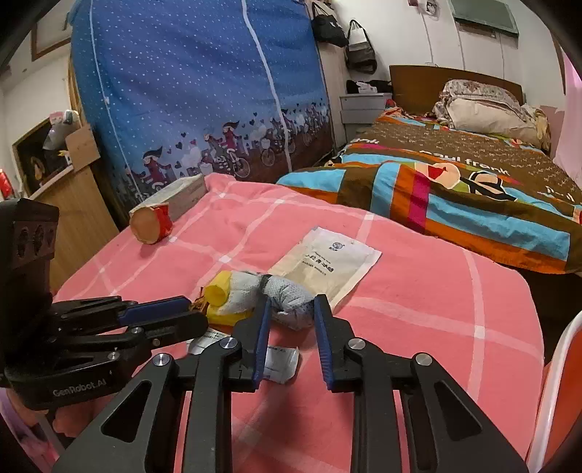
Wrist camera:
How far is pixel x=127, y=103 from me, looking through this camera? 495 millimeters
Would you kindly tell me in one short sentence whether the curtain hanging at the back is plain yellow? No, the curtain is blue with a printed pattern.
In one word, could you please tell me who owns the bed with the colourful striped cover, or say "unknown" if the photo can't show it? Unknown
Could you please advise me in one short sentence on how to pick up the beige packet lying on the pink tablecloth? Grip it gently by an edge and avoid squeezing it, in case it has something inside.
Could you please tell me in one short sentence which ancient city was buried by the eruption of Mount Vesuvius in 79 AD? The Roman city of Pompeii was buried by that eruption.
